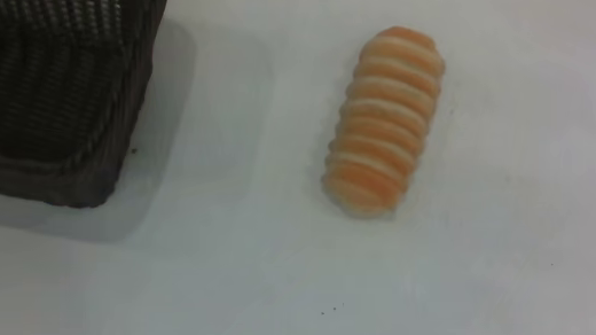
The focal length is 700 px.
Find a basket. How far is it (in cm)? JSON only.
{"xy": [29, 72], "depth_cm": 56.6}
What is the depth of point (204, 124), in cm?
54.2
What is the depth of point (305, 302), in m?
0.48
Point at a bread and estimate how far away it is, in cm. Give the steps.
Position in the image: (385, 119)
Edge pixels: (355, 214), (412, 30)
Apparent size = sqrt((412 - 355)^2 + (214 - 30)^2) = 193 px
Physical size ≈ 14.5 cm
Depth = focal length * physical size / apparent size = 700 * 14.5 / 193 = 52.6 cm
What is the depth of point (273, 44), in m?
0.56
